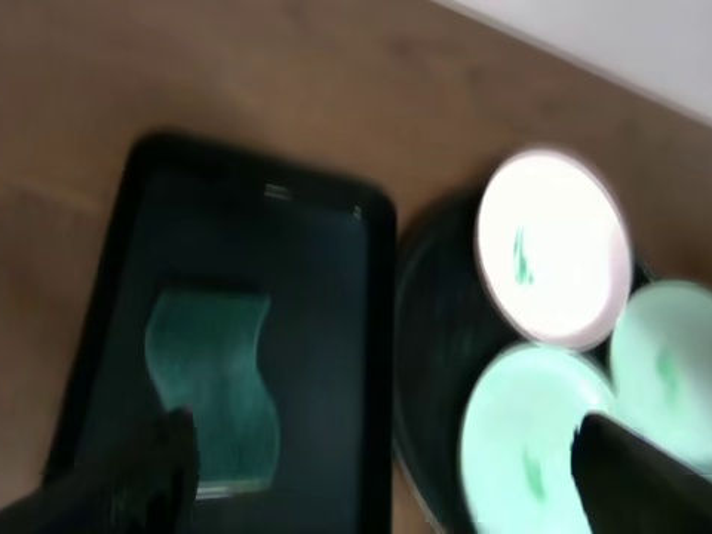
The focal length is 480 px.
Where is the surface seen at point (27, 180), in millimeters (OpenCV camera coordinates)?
(-211, -56, 320)

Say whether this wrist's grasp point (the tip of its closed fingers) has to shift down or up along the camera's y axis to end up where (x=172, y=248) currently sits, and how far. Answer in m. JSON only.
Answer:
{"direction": "up", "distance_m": 0.046}

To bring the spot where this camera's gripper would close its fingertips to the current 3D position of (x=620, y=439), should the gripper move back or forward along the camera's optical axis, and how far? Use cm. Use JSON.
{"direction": "back", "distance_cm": 1.9}

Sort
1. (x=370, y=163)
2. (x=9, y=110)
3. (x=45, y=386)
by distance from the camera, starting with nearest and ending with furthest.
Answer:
(x=45, y=386), (x=9, y=110), (x=370, y=163)

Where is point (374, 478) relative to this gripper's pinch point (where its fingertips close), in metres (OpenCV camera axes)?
(0.007, 0.107, 0.226)

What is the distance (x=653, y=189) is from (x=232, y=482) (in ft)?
1.90

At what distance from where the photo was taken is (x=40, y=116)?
337 millimetres

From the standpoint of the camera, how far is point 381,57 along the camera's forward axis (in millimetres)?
477

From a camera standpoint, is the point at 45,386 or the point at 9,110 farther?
the point at 9,110

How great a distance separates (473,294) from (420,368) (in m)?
0.09

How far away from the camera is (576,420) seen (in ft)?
1.34

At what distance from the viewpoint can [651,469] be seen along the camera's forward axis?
6.7 centimetres

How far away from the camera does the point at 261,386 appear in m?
0.31

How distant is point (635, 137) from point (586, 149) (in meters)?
0.11

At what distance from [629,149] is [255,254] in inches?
19.77

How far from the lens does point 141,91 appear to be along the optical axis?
370 mm

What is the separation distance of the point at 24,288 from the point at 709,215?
2.436 ft

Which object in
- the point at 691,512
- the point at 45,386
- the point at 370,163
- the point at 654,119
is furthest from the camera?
the point at 654,119

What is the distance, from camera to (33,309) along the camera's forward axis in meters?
0.30

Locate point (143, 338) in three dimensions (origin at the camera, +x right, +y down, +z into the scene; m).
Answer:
(-0.132, 0.045, 0.308)

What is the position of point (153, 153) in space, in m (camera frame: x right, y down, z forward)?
(-0.137, -0.077, 0.334)

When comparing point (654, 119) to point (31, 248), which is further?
point (654, 119)

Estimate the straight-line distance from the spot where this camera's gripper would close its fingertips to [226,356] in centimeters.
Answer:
22.3

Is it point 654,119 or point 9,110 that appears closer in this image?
point 9,110

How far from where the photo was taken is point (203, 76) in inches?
15.52

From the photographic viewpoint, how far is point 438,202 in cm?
44.1

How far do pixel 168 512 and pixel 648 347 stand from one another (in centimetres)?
49.6
